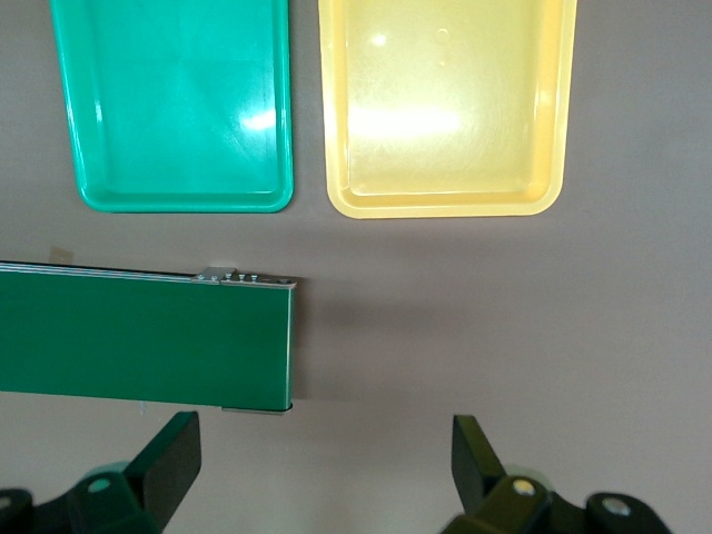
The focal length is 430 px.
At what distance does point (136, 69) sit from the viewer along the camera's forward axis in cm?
48.9

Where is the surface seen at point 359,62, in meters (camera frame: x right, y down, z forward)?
(0.001, -0.230, 0.480)

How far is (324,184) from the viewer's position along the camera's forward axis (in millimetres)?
513

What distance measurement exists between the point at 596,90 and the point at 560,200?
127mm

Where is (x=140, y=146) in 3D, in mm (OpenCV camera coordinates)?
(-259, -146, 509)

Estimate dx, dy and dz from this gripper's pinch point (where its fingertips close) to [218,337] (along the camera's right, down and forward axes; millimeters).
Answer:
(-149, 19, 325)

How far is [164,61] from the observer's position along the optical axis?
486mm

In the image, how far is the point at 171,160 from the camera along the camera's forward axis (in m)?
0.511

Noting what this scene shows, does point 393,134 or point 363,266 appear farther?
point 363,266

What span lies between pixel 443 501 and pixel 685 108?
586 millimetres

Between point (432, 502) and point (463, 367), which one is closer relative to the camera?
point (463, 367)

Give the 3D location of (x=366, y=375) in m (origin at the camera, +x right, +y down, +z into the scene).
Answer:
(0.010, 0.141, 0.568)

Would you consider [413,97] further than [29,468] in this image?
No

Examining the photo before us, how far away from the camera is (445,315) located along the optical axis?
1.794 feet

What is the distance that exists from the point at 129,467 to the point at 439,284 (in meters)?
0.454

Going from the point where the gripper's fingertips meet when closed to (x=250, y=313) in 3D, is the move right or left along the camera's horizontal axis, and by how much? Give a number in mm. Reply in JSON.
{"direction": "left", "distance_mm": 110}

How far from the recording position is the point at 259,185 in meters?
0.516

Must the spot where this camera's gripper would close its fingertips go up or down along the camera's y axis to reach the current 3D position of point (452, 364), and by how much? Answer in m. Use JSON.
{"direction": "down", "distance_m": 0.065}

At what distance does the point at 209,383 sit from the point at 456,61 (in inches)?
18.19

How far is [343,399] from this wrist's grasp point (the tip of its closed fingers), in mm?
430

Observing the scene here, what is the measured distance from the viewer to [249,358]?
495 mm

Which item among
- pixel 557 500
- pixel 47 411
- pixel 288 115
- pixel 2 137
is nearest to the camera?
pixel 557 500

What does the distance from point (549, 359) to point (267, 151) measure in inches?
17.35

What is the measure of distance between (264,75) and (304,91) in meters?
0.049

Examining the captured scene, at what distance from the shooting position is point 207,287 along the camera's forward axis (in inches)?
18.71

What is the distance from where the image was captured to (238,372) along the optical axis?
49.9cm

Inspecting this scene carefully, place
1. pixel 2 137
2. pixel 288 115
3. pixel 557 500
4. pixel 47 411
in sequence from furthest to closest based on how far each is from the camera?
pixel 47 411 > pixel 2 137 > pixel 288 115 > pixel 557 500
